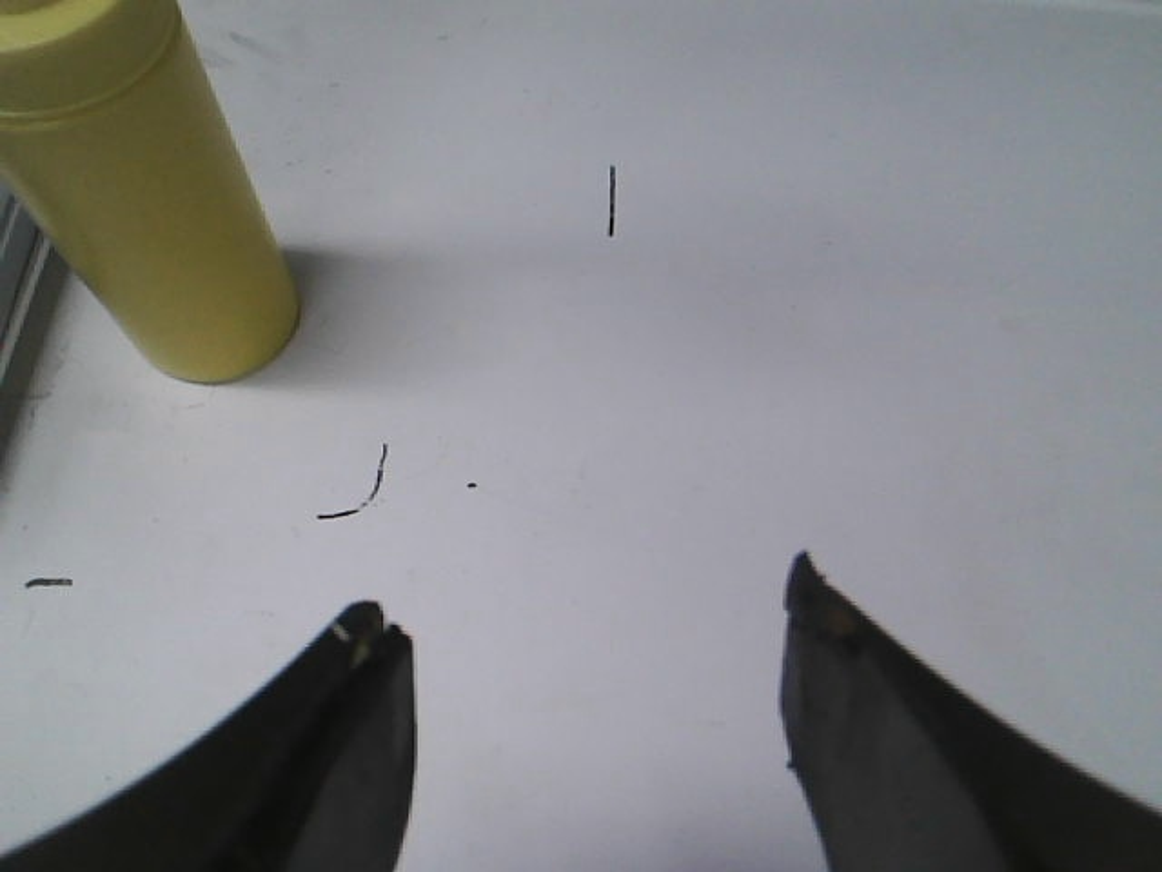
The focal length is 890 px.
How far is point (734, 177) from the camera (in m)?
0.410
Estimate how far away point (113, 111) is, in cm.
22.4
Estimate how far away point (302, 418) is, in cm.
34.5
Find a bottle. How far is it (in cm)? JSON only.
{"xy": [118, 155], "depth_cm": 23.5}
